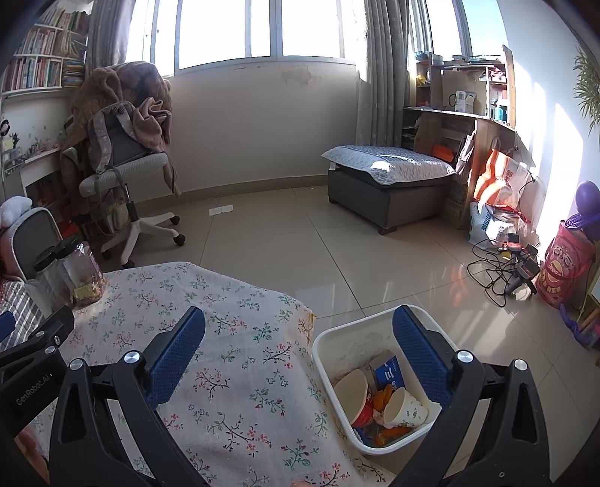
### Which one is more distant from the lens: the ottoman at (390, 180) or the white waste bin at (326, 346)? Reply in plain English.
The ottoman, it's more distant.

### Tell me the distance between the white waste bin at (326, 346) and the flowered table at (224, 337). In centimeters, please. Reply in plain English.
Close to 16.6 cm.

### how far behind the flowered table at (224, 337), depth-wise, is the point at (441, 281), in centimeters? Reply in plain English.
Roughly 46.6 cm.

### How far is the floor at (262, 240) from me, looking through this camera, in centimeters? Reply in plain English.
It's 114.1 cm away.

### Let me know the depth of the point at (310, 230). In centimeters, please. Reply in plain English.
Depth: 120.8 cm.

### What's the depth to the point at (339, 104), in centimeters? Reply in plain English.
Roughly 157.2 cm.

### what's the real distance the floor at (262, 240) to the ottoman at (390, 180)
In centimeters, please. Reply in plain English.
Straight line: 67.3 cm.

